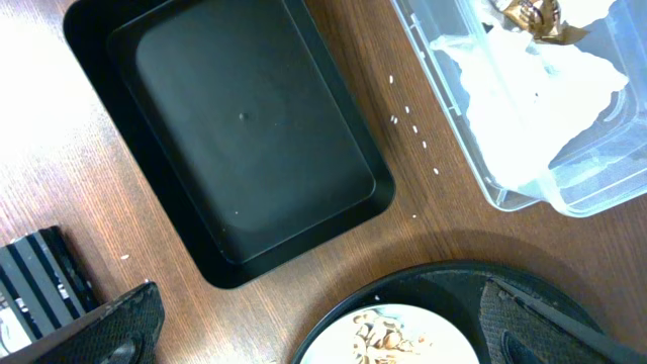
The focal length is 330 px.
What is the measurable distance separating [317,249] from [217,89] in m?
0.182

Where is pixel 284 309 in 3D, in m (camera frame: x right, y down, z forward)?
(-0.040, 0.128, 0.332)

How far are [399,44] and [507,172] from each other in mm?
158

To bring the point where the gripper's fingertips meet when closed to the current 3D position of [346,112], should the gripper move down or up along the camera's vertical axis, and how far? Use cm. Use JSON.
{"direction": "up", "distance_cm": 10.1}

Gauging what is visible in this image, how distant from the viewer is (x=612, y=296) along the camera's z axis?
342 mm

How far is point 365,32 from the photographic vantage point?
31.1 cm

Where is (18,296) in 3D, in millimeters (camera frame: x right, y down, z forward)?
(-284, 105, 302)

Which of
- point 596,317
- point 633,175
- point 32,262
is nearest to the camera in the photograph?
point 633,175

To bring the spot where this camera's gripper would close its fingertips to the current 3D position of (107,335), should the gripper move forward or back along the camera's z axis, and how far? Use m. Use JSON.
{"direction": "back", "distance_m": 0.023}

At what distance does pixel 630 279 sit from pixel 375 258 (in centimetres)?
27.0

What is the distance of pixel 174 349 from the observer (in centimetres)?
33.2

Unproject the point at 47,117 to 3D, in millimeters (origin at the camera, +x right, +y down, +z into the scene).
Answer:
(-263, -62, 308)

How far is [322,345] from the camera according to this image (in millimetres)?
323

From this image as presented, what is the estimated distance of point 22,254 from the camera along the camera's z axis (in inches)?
11.79

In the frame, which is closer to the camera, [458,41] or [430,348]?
[458,41]

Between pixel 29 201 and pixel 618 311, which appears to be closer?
pixel 29 201

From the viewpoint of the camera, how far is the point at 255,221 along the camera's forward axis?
322 mm

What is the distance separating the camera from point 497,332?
0.087 m

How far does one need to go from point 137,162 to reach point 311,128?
0.157 m

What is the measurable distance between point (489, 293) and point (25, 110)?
405mm

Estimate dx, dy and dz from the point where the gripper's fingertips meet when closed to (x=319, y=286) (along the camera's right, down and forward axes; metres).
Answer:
(-0.003, 0.070, 0.236)

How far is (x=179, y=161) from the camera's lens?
0.314m

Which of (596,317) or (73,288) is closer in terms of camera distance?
(73,288)

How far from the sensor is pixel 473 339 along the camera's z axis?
0.338 m

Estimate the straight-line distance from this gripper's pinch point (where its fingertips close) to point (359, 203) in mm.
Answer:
231

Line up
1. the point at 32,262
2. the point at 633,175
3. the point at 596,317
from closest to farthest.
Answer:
the point at 633,175 < the point at 32,262 < the point at 596,317

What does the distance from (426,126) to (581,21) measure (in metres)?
0.166
